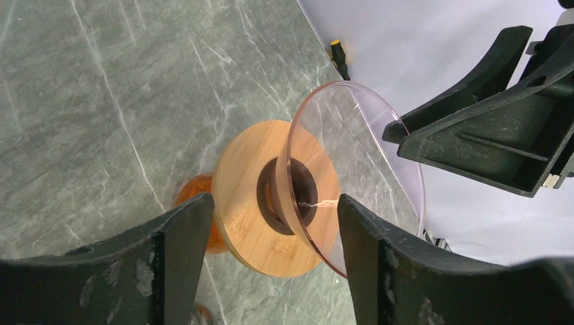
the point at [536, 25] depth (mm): 394
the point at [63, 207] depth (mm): 248
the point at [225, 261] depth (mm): 332
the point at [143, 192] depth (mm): 291
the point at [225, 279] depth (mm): 327
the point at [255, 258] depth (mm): 196
